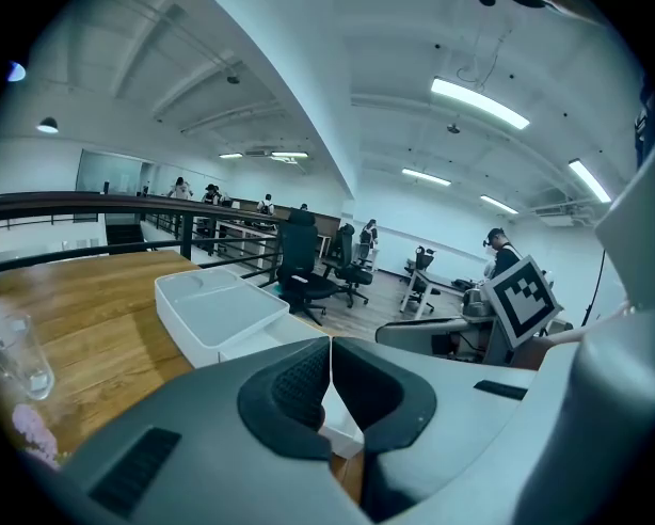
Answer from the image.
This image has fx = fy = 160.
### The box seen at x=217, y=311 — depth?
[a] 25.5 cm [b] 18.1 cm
[a]

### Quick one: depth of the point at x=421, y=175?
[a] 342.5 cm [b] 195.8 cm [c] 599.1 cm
[a]

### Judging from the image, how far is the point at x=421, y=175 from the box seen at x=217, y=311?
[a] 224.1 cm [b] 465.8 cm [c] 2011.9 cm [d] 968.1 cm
[b]

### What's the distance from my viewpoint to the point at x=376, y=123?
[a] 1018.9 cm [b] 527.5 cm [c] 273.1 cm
[c]

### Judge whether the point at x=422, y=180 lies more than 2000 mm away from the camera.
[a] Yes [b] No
[a]

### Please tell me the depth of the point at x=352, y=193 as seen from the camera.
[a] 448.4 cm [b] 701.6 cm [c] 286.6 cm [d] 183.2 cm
[a]

